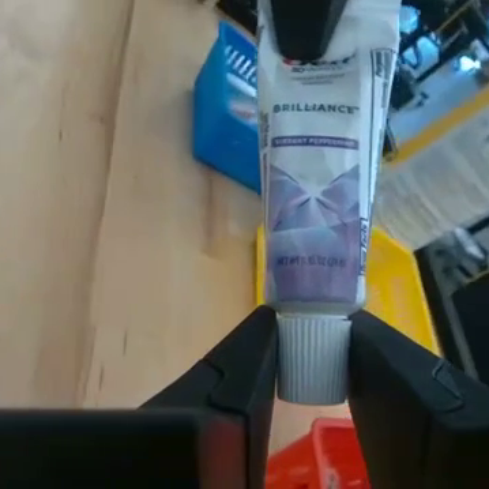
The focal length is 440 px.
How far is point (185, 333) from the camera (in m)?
0.25
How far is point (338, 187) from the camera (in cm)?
9.2
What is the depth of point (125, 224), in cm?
26.1
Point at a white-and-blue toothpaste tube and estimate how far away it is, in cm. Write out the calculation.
Location: (323, 98)
Edge pixels: (313, 403), (327, 48)
Apparent size = sqrt((327 - 313)**2 + (403 - 48)**2) = 355 px
Physical size ~ 7.9 cm
Depth = focal length * physical size / apparent size = 440 * 7.9 / 355 = 9.8 cm
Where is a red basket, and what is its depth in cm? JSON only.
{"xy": [320, 462], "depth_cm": 20.2}
